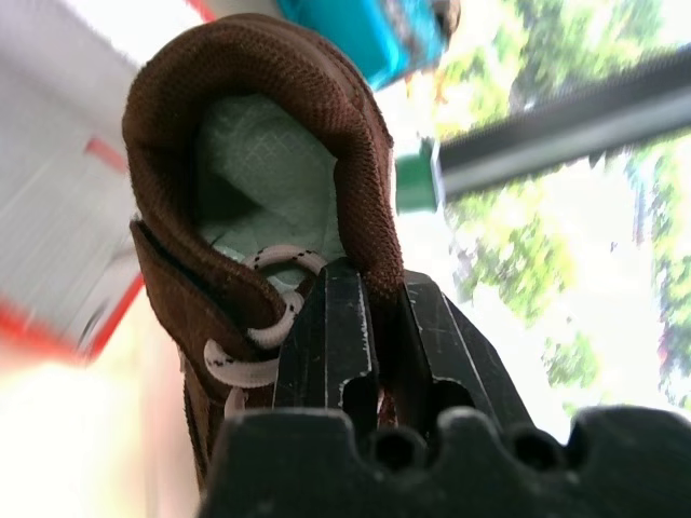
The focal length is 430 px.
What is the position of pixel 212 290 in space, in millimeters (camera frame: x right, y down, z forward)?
(-28, 7, 94)

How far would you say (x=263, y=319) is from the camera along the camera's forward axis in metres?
0.093

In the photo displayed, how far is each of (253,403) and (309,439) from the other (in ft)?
0.134

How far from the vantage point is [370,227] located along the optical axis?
0.087m

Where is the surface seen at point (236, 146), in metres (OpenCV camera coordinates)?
(-0.025, -0.027, 0.104)

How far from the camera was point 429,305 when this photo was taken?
0.258 feet

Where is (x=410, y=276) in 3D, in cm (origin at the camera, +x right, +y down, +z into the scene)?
(1.5, 0.4, 9.1)

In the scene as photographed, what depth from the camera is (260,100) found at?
0.093m

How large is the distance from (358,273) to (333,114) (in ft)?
0.105

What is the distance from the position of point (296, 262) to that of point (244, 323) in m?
0.020

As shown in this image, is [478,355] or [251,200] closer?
[478,355]

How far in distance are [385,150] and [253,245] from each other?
0.041 meters

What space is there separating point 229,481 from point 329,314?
0.031 meters

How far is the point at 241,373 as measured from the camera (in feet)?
0.307

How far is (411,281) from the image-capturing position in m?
0.089

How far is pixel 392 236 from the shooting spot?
0.288 feet

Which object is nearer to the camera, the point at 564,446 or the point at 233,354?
the point at 564,446

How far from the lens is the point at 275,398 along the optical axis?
0.205ft

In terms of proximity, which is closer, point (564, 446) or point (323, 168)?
point (564, 446)

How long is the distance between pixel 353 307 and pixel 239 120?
0.054 m

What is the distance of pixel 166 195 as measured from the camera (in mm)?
95
